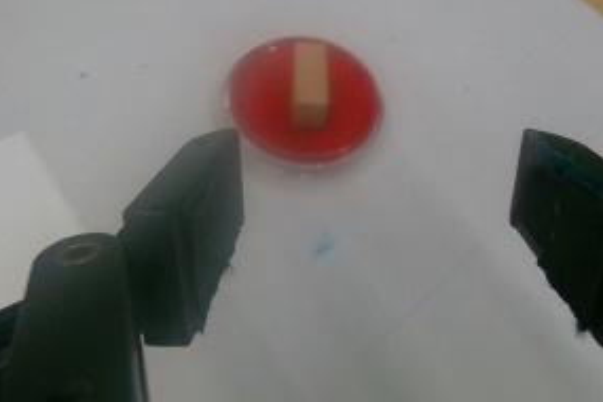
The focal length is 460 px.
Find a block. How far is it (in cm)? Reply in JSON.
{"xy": [312, 83], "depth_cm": 20.6}
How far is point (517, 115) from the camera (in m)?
0.269
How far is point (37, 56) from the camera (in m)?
0.232
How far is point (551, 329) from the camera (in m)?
0.207
